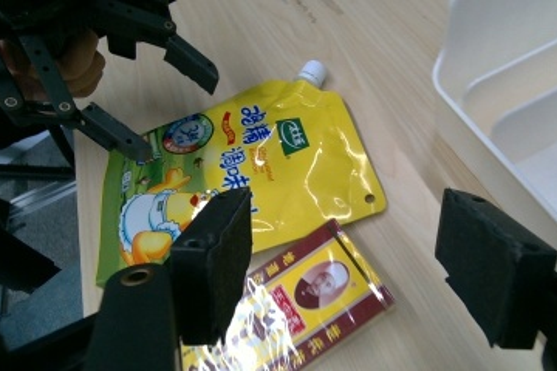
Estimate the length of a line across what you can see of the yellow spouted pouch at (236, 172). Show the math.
True size ≈ 19.7 cm
Edge pixels: (102, 217), (356, 133)
Size in the image = √((356 - 102)² + (217 - 133)²) = 268 px
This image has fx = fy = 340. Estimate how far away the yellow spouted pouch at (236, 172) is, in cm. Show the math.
Distance from the camera = focal length · true size / size in the image = 340 · 19.7 / 268 = 25.0 cm
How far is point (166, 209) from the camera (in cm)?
23.2
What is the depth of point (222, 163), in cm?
24.2
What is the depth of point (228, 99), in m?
0.289
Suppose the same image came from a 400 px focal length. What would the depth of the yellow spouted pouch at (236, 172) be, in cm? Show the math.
Distance from the camera = focal length · true size / size in the image = 400 · 19.7 / 268 = 29.4 cm
